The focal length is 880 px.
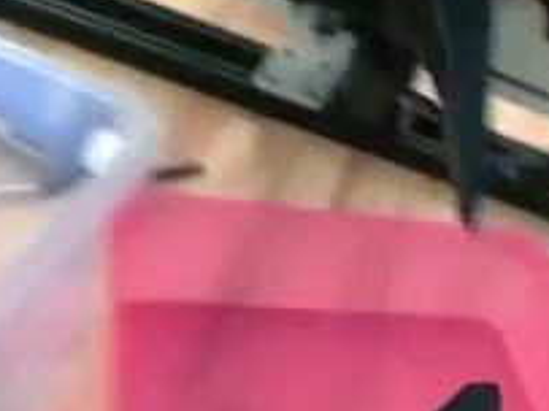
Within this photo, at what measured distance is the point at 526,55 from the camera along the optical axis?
313.4cm

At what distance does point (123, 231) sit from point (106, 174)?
13.5 cm

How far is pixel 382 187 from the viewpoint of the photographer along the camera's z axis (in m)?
0.645

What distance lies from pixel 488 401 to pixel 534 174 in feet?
1.946

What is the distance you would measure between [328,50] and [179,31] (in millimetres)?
114

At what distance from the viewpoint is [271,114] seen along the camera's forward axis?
68.1cm

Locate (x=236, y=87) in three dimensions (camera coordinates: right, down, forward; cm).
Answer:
(-2.4, -8.6, 68.2)

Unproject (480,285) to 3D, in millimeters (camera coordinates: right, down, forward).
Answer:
(128, 50, 539)

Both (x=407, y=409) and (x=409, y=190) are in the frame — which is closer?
(x=407, y=409)

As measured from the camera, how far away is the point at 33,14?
0.695 metres

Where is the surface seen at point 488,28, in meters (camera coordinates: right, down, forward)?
(0.053, -0.045, 0.217)

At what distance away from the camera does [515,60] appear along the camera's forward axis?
3.086m

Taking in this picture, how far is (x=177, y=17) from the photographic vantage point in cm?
73.6

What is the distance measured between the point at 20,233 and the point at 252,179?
0.511 ft

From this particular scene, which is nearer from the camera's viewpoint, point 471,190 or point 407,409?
point 471,190

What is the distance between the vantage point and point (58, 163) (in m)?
0.569

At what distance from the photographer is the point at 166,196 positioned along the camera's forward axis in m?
0.466

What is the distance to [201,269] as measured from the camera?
1.634 feet

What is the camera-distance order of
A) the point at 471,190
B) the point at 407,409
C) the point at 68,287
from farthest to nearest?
the point at 407,409 > the point at 68,287 > the point at 471,190

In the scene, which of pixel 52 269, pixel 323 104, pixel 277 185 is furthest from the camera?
pixel 323 104

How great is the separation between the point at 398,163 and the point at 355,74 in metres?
0.074

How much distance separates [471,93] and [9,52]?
22.8 cm

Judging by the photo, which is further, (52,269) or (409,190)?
(409,190)
